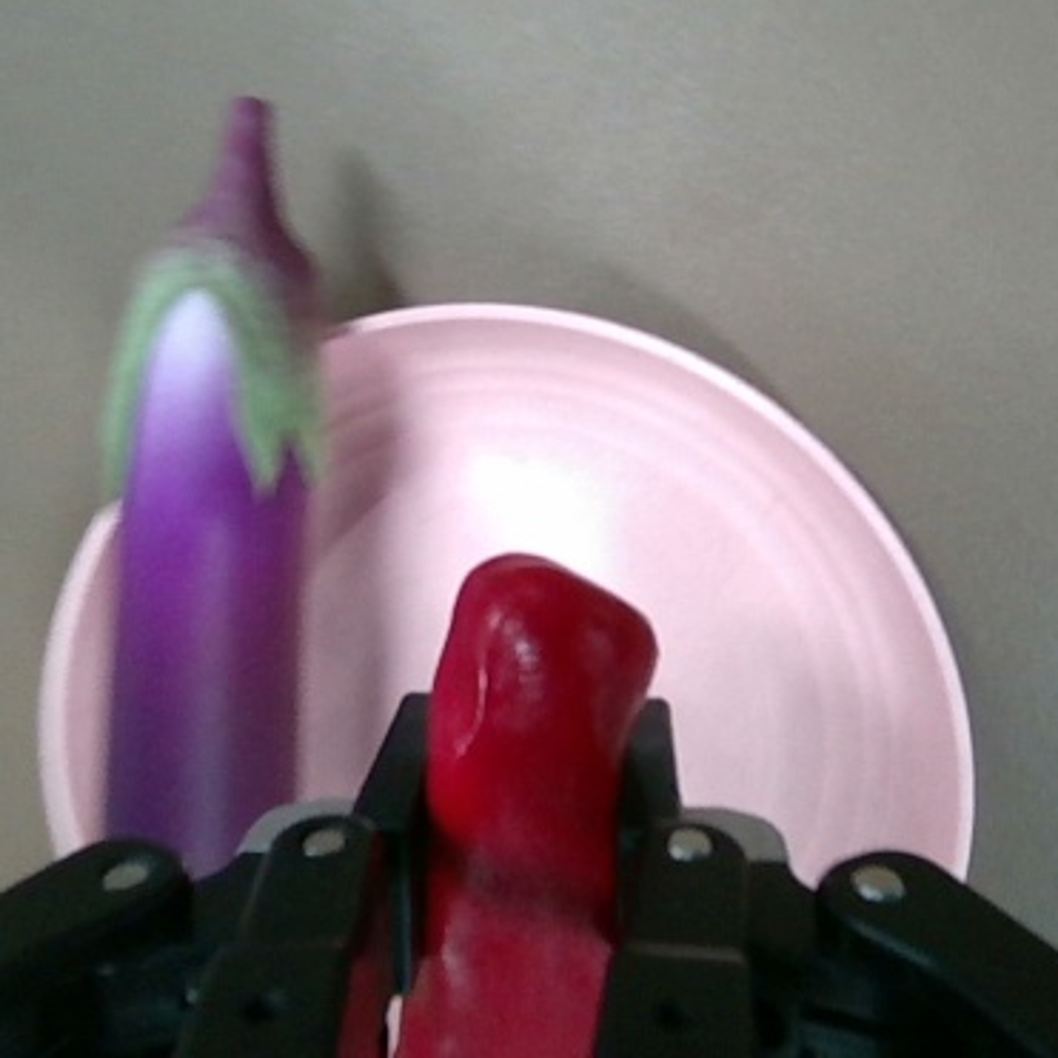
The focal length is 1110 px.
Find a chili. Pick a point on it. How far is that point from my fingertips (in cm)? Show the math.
Where the fingertips would meet: at (532, 803), depth ≈ 16.4 cm
Chili: at (529, 762), depth ≈ 12.6 cm
Forward = object depth − fingertip depth = 12.6 − 16.4 = -3.8 cm
Right of the fingertips ≈ 0.2 cm
Down from the fingertips ≈ -1.9 cm
Distance = √(forward² + right² + down²) = √((-3.8)² + 0.2² + (-1.9)²) = 4.3 cm
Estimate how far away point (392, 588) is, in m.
0.250
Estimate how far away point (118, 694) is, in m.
0.205
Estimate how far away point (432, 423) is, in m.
0.242
